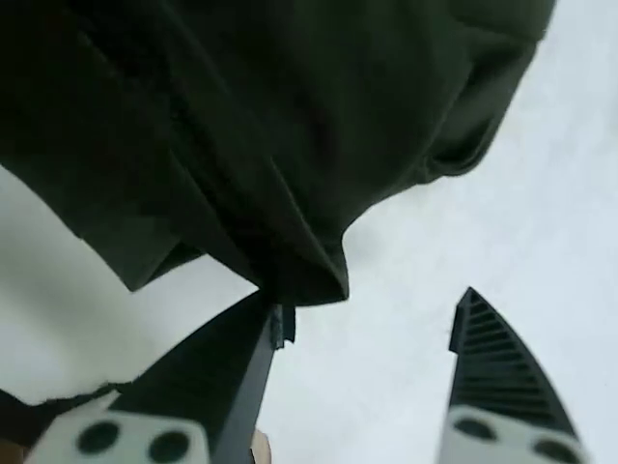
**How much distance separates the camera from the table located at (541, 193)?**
0.134 meters.

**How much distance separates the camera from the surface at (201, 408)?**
0.082 meters.

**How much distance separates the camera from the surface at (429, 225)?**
0.144 meters.

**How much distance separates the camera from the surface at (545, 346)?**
0.164 meters.

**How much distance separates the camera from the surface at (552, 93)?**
0.119 meters.

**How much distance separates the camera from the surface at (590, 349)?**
0.162 meters.

